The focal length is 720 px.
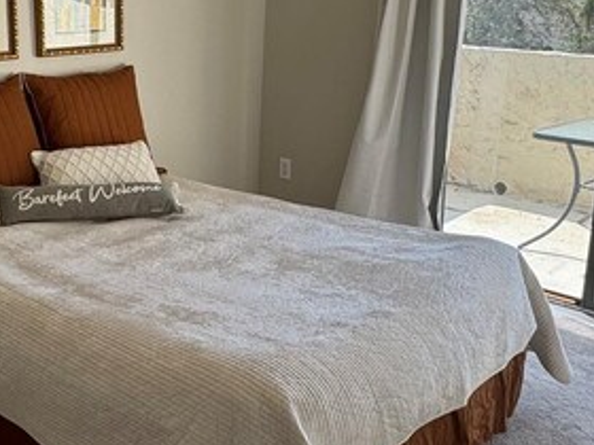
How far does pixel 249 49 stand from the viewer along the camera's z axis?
435 cm

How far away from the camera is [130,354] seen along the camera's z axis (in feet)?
5.86

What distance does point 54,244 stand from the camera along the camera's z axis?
8.14ft

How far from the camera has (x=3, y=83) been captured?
2.99 metres

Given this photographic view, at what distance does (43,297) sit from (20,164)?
41.9 inches

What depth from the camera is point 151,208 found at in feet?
9.48

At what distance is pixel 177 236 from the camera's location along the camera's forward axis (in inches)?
105

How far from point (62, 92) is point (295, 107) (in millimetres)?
1646

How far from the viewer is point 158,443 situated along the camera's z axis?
5.55 ft

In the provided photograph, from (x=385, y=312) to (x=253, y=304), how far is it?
1.18 feet

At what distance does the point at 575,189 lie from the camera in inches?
147

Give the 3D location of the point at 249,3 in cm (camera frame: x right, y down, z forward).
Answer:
(-29, -132, 426)

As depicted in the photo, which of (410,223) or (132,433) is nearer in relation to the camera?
(132,433)

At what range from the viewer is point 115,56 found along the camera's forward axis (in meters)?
3.58

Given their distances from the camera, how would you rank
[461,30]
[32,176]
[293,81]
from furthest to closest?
[293,81], [461,30], [32,176]

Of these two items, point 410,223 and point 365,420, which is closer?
point 365,420

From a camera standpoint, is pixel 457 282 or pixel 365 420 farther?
pixel 457 282

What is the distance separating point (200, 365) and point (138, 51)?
2.43 metres

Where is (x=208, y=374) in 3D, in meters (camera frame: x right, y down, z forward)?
(-0.21, 0.35, 1.68)

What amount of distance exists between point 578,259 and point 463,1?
1.37 m

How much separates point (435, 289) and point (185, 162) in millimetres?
2228

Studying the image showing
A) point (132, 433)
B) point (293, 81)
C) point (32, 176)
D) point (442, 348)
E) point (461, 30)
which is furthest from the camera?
point (293, 81)

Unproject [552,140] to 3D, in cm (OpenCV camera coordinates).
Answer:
(119, -41, 373)
